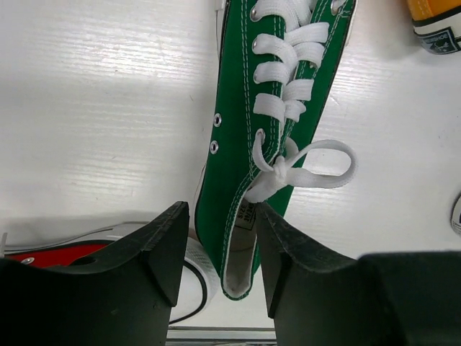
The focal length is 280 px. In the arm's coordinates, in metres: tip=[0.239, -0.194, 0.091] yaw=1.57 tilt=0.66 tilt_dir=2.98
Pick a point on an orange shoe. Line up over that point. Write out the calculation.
Orange shoe: at (436, 17)
Going straight down, the gripper lands at: (218, 194)
Gap right in the image ≈ 0.141 m
Gap up in the image ≈ 0.104 m
Image right, in the arm's axes = (cos(yaw), sin(yaw)) = (cos(1.57), sin(1.57)) = (0.001, 1.000)
Image up, in the arm's axes = (-sin(yaw), cos(yaw)) = (-1.000, 0.001)
Move = gap right × image right + gap up × image up = 0.141 × (0.001, 1.000) + 0.104 × (-1.000, 0.001) = (-0.104, 0.141) m
New position = tip + move = (0.239, -0.194) + (-0.104, 0.141) = (0.135, -0.053) m
Length of the move = √((-0.104)² + 0.141²) = 0.175 m
Lined up before moving (within 0.02 m)? 0.175 ≥ 0.02, so no
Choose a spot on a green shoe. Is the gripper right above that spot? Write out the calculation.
Green shoe: at (282, 46)
Going straight down, the gripper lands at: (218, 194)
Gap right in the image ≈ 0.035 m
Gap up in the image ≈ 0.081 m
Image right, in the arm's axes = (cos(yaw), sin(yaw)) = (cos(1.57), sin(1.57)) = (0.001, 1.000)
Image up, in the arm's axes = (-sin(yaw), cos(yaw)) = (-1.000, 0.001)
Move = gap right × image right + gap up × image up = 0.035 × (0.001, 1.000) + 0.081 × (-1.000, 0.001) = (-0.081, 0.035) m
New position = tip + move = (0.239, -0.194) + (-0.081, 0.035) = (0.158, -0.159) m
Length of the move = √((-0.081)² + 0.035²) = 0.088 m
Lined up (within 0.02 m)? 0.088 ≥ 0.02, so no
